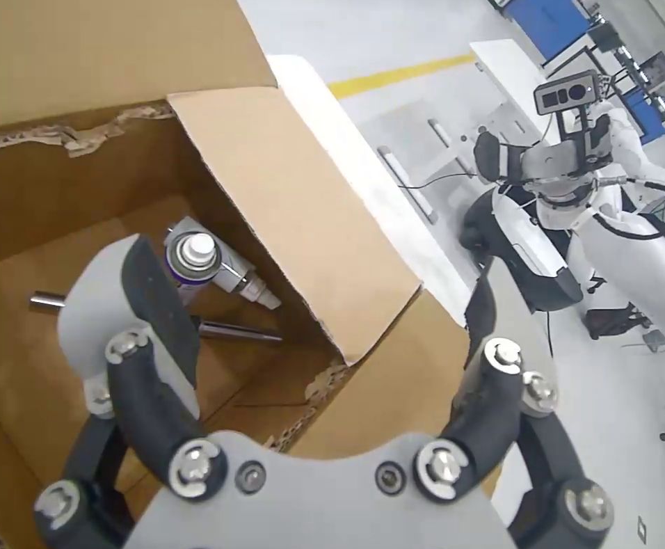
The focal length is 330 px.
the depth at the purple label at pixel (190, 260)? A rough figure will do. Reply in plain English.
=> Looking through the camera, the purple label at pixel (190, 260) is about 25 centimetres away.
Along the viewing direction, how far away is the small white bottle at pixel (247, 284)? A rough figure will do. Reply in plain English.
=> The small white bottle at pixel (247, 284) is at a depth of 35 centimetres.
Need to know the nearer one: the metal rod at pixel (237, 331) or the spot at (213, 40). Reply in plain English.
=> Between the metal rod at pixel (237, 331) and the spot at (213, 40), the lens is nearest to the spot at (213, 40).
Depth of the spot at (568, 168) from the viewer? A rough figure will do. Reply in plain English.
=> The distance from the camera to the spot at (568, 168) is 35 centimetres.
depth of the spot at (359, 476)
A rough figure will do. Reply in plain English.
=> In this image, the depth of the spot at (359, 476) is roughly 6 centimetres.
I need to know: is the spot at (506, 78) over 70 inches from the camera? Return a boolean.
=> False
